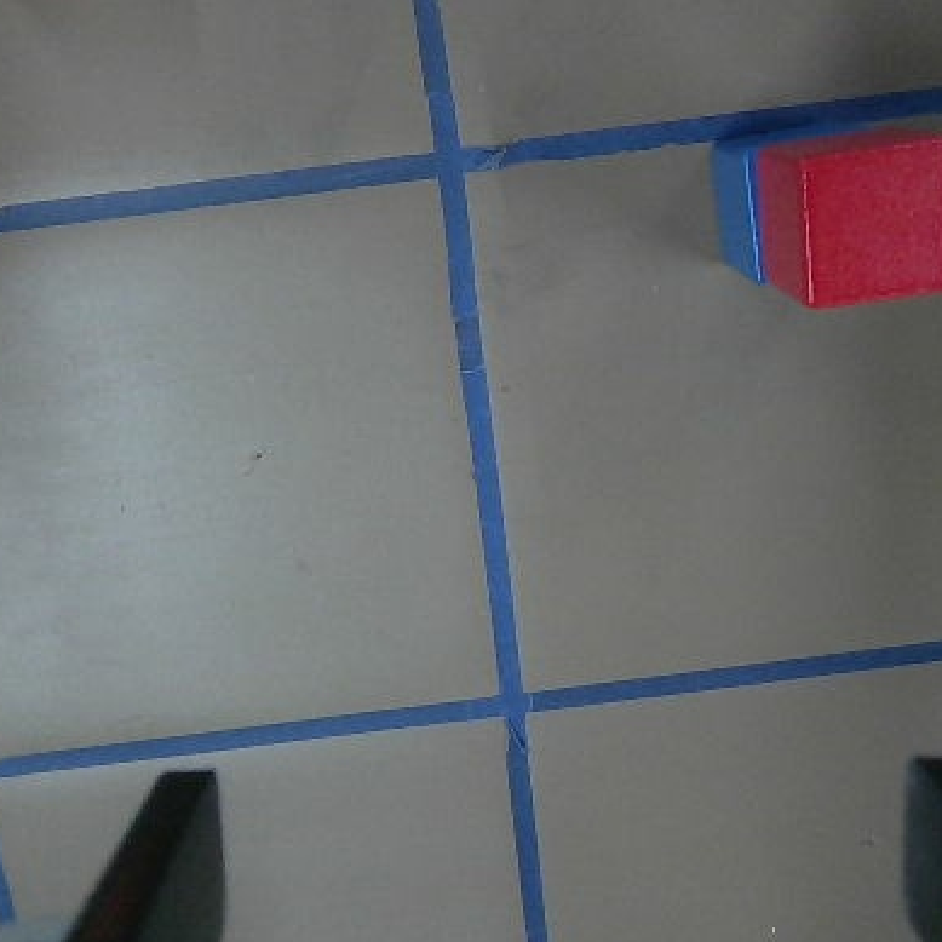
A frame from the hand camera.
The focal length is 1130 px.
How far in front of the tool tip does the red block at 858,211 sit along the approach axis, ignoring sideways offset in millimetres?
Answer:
204 mm more.
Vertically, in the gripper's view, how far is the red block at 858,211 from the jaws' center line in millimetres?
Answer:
Offset is 89 mm up.
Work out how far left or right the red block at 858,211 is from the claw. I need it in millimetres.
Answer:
Best guess: 108 mm to the right.
